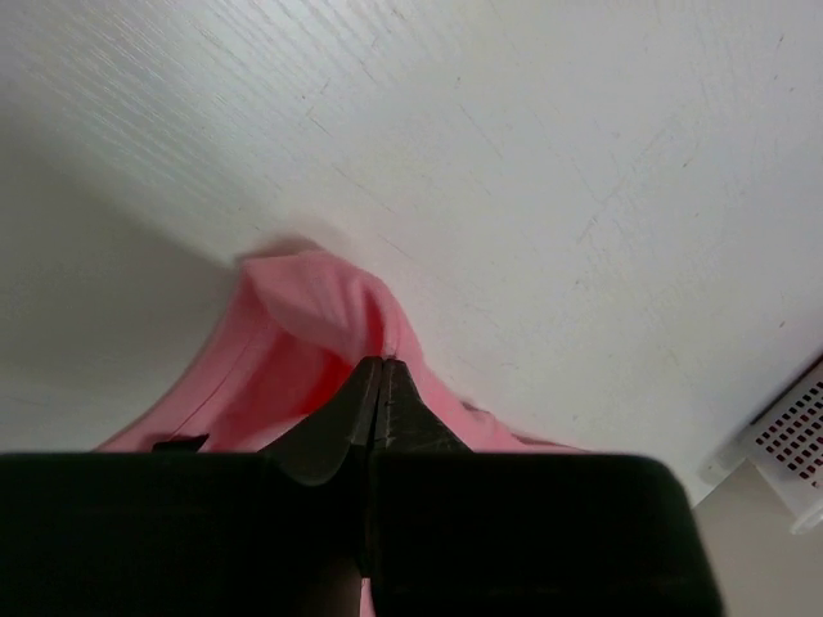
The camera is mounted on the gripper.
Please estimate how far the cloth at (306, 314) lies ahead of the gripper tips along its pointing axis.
0.7 inches
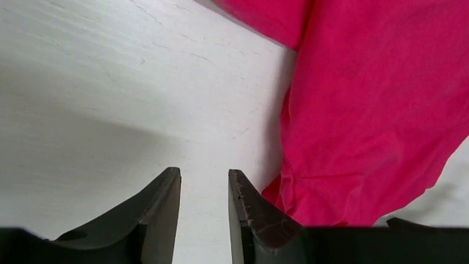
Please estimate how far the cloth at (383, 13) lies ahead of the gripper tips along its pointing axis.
4.1 inches
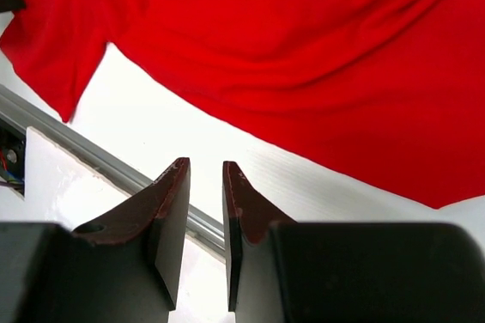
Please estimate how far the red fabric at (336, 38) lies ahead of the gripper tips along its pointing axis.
4.6 inches
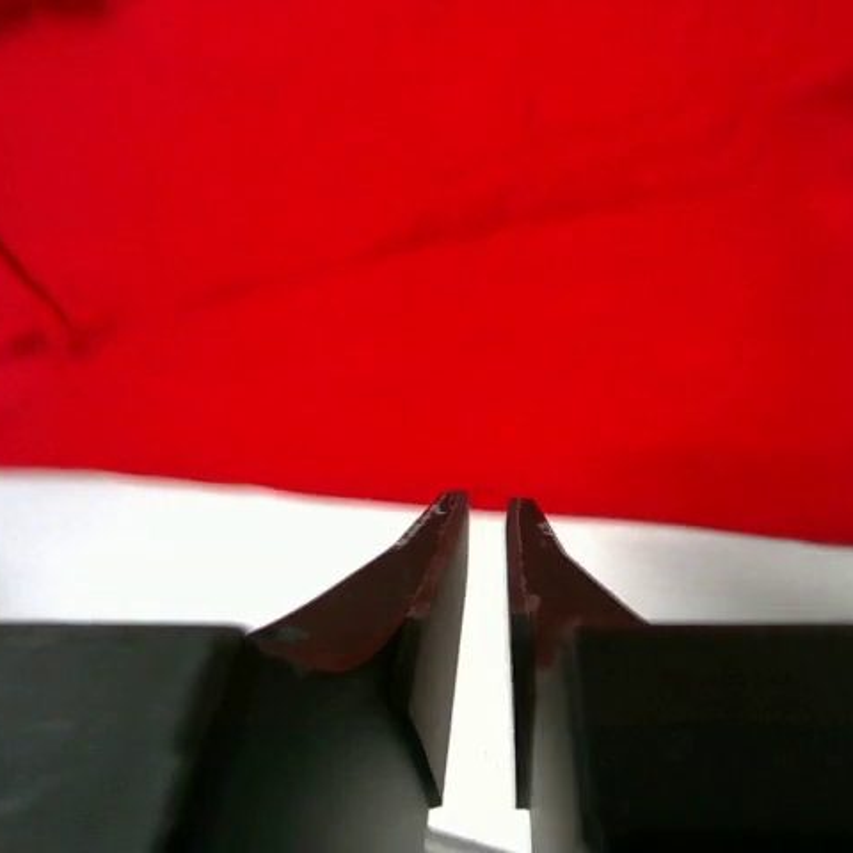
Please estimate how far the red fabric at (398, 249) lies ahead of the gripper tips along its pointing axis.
5.4 inches
